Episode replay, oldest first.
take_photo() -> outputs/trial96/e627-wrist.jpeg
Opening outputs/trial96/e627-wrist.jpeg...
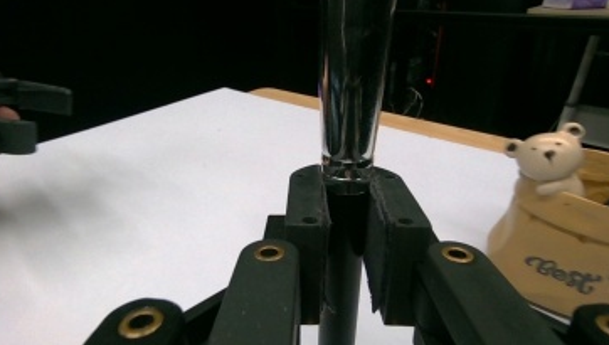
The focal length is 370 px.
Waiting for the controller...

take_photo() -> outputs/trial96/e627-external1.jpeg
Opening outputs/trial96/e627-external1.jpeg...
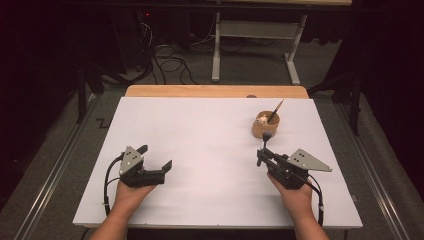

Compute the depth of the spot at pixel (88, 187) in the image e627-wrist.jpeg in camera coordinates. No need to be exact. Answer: approx. 0.37 m
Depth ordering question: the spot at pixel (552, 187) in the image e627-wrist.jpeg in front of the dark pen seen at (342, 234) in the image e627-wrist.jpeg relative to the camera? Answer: no
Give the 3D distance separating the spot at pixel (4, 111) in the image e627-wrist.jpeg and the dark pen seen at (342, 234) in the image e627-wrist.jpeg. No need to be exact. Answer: approx. 0.34 m
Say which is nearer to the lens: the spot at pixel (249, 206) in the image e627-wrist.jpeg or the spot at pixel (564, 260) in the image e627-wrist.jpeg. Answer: the spot at pixel (564, 260) in the image e627-wrist.jpeg
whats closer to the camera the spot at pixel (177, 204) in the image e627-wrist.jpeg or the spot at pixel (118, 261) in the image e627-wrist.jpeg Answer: the spot at pixel (118, 261) in the image e627-wrist.jpeg
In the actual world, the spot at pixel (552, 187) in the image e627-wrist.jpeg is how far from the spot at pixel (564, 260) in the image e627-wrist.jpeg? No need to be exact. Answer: approx. 0.04 m
